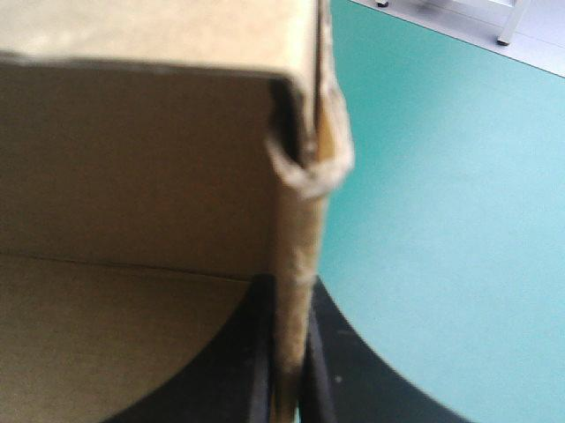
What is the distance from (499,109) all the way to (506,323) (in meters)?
0.179

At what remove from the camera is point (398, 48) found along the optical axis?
39.2 centimetres

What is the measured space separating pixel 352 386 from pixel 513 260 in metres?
0.232

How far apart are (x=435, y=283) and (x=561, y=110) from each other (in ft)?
0.648

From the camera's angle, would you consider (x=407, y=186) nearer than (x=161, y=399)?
No

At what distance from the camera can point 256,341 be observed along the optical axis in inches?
3.30

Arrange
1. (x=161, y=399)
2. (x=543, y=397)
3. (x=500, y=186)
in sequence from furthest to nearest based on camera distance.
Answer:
1. (x=500, y=186)
2. (x=543, y=397)
3. (x=161, y=399)

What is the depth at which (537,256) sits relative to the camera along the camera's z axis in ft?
0.868

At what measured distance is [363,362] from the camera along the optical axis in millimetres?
77

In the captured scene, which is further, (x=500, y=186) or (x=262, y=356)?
(x=500, y=186)

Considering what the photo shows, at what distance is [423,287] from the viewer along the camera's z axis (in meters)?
0.250

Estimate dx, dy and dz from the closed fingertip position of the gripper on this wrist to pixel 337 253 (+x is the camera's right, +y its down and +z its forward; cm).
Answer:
(3.2, 0.5, 13.8)

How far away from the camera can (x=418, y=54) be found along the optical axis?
388 millimetres

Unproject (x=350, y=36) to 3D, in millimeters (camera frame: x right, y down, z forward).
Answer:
(63, -142, 401)

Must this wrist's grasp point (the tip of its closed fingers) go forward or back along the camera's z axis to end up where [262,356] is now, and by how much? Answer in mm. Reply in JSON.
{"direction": "back", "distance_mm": 43}

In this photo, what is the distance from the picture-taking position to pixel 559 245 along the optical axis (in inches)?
10.62

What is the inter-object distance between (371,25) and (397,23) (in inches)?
1.02

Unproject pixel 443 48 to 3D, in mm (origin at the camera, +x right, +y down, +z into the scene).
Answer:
(146, -128, 395)

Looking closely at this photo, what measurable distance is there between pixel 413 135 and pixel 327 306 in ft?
0.825

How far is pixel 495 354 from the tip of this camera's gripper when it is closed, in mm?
162

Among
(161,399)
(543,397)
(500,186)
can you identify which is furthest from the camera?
(500,186)

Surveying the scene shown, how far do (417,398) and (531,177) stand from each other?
283mm

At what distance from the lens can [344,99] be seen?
0.346m

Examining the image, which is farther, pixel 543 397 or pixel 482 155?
pixel 482 155

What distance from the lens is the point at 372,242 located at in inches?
10.48

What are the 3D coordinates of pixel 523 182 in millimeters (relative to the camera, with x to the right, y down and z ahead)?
(164, -6, 299)

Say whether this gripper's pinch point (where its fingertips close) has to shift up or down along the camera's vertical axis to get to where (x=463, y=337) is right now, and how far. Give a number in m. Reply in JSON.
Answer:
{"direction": "down", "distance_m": 0.046}
